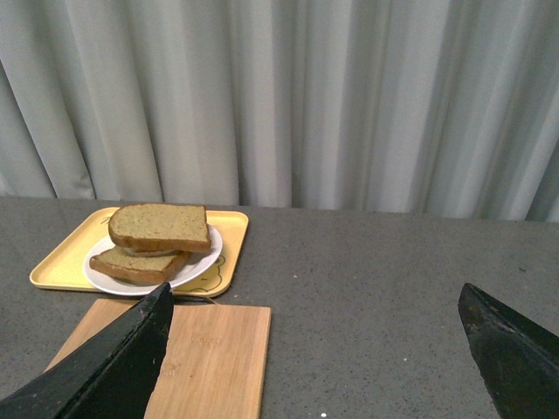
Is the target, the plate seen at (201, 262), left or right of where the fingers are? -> Left.
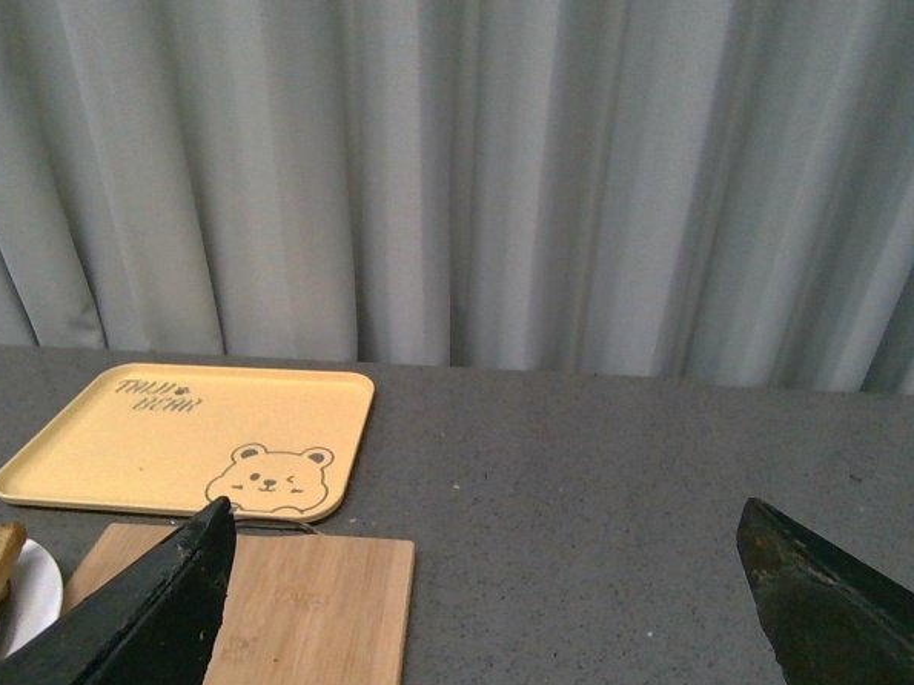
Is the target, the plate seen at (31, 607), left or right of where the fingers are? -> Left.
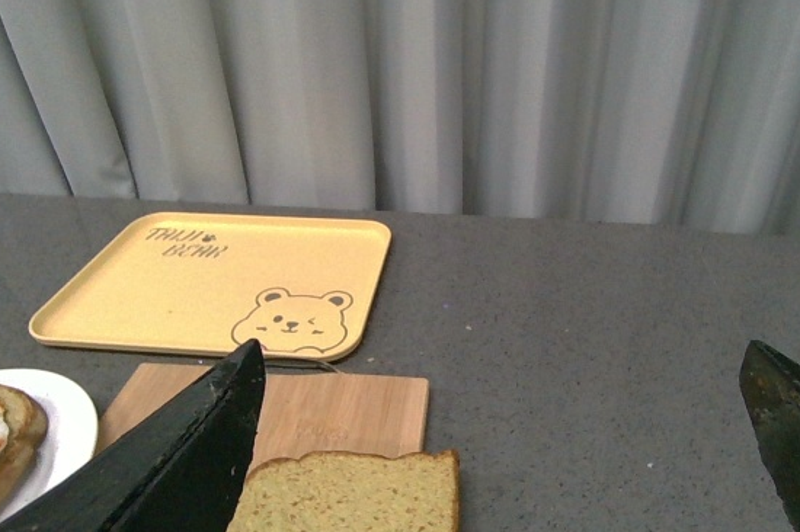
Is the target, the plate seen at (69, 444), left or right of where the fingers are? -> Left.
